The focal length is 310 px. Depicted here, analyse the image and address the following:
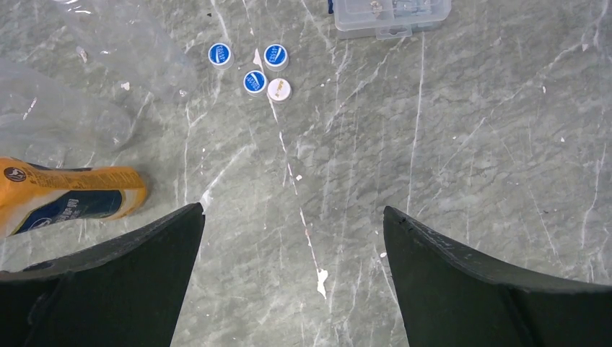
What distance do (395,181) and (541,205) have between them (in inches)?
7.30

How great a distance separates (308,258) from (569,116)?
375 mm

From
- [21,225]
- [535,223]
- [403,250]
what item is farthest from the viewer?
[535,223]

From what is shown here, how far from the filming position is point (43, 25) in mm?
417

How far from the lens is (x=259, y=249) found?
39.5 centimetres

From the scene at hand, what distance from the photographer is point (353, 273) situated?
0.390m

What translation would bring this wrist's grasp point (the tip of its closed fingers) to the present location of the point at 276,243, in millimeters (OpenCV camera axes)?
(-30, 69, 245)

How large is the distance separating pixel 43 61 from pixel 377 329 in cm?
56.2

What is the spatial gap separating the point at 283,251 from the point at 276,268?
2.3cm

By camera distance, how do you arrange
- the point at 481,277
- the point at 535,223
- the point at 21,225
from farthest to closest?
1. the point at 535,223
2. the point at 21,225
3. the point at 481,277

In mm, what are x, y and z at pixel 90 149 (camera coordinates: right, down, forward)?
(-274, -33, 395)

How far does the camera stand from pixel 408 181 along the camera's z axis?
0.392 meters

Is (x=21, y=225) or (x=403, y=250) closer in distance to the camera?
(x=403, y=250)

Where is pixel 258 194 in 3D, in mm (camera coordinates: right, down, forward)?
(-60, 24, 398)

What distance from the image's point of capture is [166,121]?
1.332ft

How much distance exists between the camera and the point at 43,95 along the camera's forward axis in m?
0.268

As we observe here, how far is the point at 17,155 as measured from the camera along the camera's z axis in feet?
1.341

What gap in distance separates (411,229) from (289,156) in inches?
11.72

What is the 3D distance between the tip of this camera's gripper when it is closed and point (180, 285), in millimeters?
57

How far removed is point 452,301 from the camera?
7.9 cm

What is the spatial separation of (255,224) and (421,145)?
23.2 cm

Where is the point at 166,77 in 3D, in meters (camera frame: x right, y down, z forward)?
(-0.154, -0.108, 0.344)

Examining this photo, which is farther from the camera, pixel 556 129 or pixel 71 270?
pixel 556 129

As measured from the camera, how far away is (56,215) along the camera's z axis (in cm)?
26.6

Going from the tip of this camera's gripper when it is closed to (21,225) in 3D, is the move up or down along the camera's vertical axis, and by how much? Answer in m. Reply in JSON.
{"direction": "down", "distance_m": 0.022}

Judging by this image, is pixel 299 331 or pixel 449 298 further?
pixel 299 331

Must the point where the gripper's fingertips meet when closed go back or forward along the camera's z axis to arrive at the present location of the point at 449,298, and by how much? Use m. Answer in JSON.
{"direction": "back", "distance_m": 0.069}
